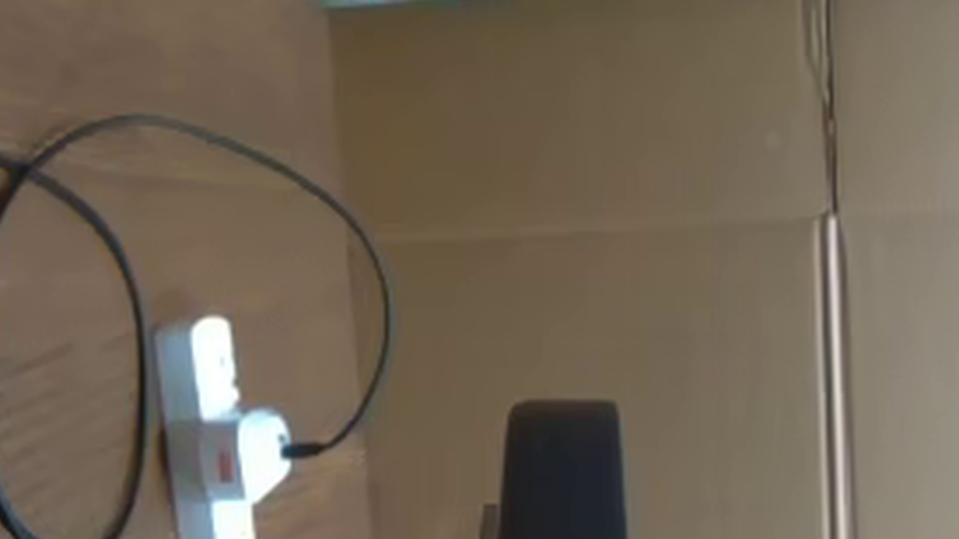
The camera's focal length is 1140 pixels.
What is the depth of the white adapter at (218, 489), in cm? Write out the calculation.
Actual span ≈ 6.0 cm
Endpoints: (174, 495), (275, 483)
Span in pixels = √((275 − 174)² + (495 − 483)²) = 102 px
Distance = focal length × actual span / span in pixels = 1140 × 6.0 / 102 = 67.1 cm
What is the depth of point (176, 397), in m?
0.652
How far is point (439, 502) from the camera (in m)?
1.057
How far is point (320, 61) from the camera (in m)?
0.987
